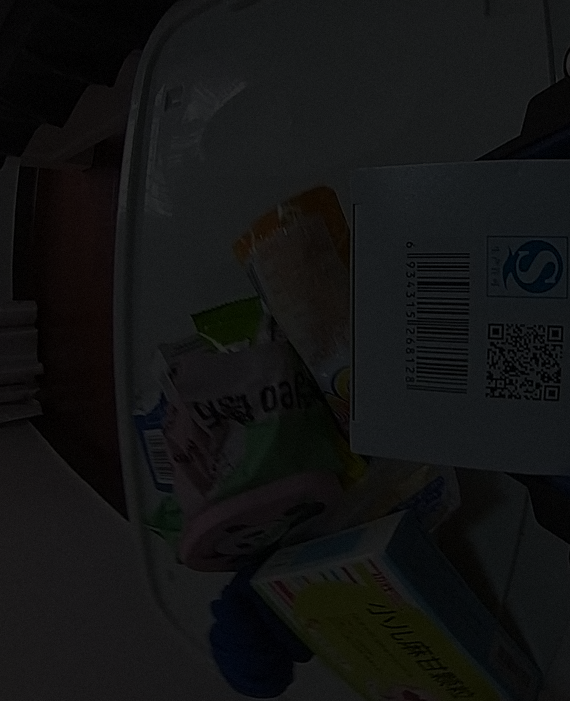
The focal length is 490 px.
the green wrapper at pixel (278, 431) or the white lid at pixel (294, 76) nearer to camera the green wrapper
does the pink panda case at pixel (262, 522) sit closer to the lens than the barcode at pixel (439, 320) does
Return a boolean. false
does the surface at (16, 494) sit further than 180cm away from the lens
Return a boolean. false
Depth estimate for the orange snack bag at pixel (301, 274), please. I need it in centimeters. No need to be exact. about 20cm
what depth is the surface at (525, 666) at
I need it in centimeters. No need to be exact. about 18cm
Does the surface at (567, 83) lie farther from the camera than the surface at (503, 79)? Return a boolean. false
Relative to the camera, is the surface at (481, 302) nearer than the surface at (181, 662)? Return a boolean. true
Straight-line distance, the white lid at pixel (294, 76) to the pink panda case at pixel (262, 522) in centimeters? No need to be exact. about 25cm
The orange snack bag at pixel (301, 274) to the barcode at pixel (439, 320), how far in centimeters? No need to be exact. about 12cm
